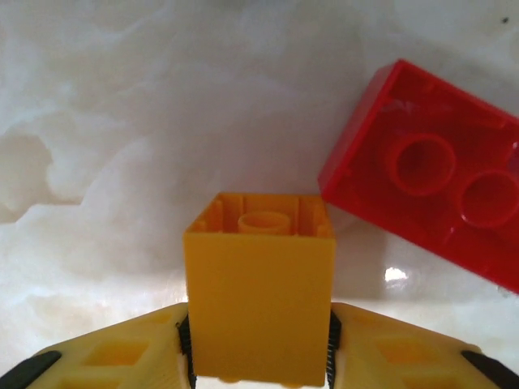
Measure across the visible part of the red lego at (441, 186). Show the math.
Actual span ≈ 3.2 cm
Endpoints: (414, 243), (483, 101)
Span in pixels = √((483 − 414)² + (243 − 101)²) = 158 px
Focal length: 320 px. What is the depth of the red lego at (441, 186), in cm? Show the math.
Distance = focal length × actual span / span in pixels = 320 × 3.2 / 158 = 6.5 cm
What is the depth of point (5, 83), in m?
0.094
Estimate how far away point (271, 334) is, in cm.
7.3
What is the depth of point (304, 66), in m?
0.083
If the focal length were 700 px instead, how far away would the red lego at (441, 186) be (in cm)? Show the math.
Distance = focal length × actual span / span in pixels = 700 × 3.2 / 158 = 14.2 cm
